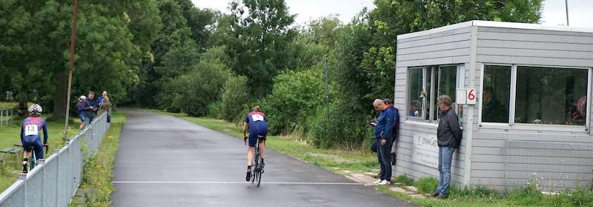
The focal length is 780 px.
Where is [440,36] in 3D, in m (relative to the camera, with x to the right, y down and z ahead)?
(2.56, -1.19, 13.91)

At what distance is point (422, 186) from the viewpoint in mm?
13742

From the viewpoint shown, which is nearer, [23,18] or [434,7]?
[434,7]

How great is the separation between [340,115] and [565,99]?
1192 cm

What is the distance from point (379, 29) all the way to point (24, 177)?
15.6 metres

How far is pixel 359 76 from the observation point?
74.6ft

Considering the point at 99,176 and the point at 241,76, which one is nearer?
the point at 99,176

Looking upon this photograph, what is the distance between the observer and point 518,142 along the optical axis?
1283cm

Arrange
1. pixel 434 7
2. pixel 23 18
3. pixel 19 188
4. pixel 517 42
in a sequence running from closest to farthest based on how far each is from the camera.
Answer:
1. pixel 19 188
2. pixel 517 42
3. pixel 434 7
4. pixel 23 18

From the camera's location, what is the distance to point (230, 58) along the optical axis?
1652 inches

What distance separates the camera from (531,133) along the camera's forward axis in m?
13.0

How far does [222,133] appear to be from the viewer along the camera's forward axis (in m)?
36.4

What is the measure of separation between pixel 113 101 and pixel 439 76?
53.7m

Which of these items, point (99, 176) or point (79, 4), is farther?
point (79, 4)

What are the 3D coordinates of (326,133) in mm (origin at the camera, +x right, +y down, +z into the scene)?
(987, 974, 25719)

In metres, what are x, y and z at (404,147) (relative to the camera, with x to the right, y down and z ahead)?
(2.12, 0.86, 15.41)

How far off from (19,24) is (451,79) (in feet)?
94.9

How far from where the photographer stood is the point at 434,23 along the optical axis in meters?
20.2

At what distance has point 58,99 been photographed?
43906mm

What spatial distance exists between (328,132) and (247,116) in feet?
35.6

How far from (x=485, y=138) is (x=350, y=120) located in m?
11.3

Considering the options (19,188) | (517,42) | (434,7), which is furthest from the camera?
(434,7)

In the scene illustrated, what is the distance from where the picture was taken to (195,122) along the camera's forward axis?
52.6m
